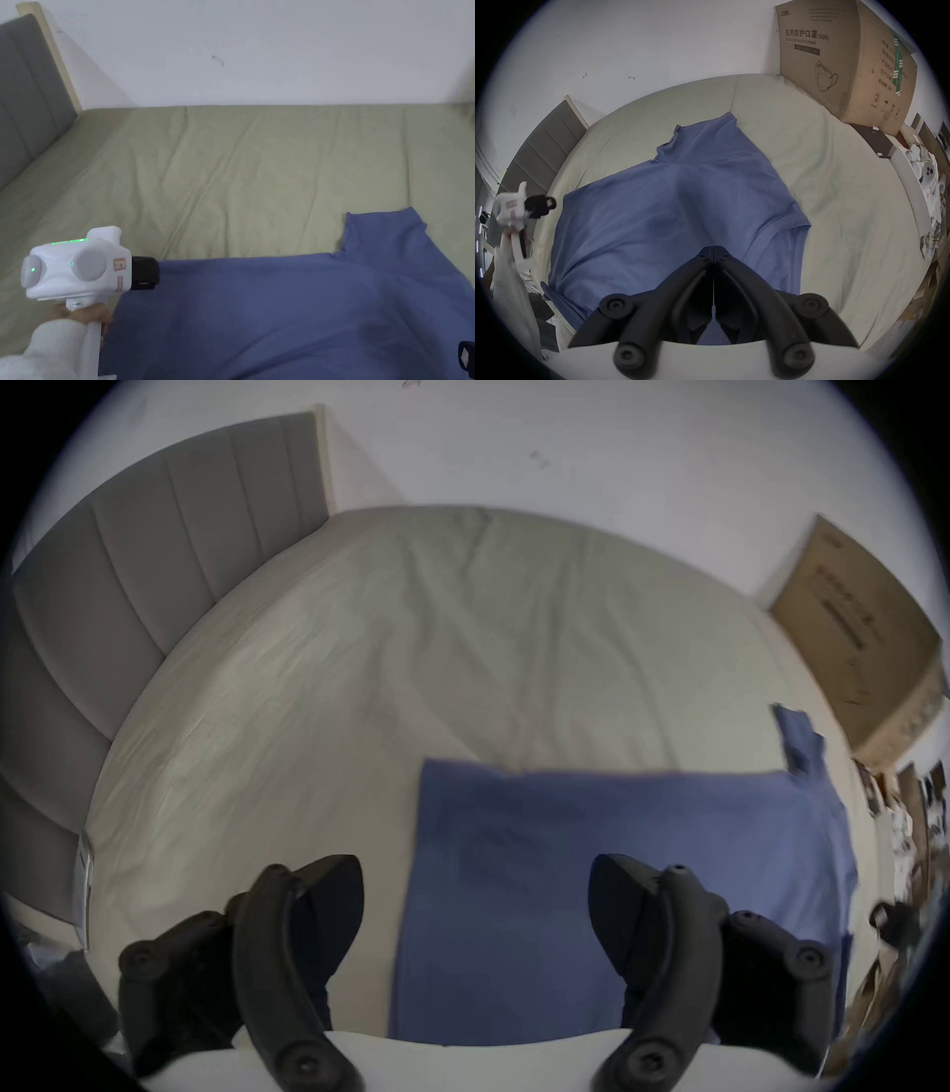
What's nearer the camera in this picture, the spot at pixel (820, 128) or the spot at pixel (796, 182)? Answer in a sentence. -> I'd say the spot at pixel (796, 182).
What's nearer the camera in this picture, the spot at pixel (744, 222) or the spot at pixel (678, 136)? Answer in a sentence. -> I'd say the spot at pixel (744, 222).
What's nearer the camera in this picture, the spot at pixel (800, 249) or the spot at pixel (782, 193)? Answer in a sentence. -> I'd say the spot at pixel (800, 249).
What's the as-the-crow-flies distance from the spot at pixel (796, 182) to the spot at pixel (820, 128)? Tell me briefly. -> About 22.4 centimetres apart.
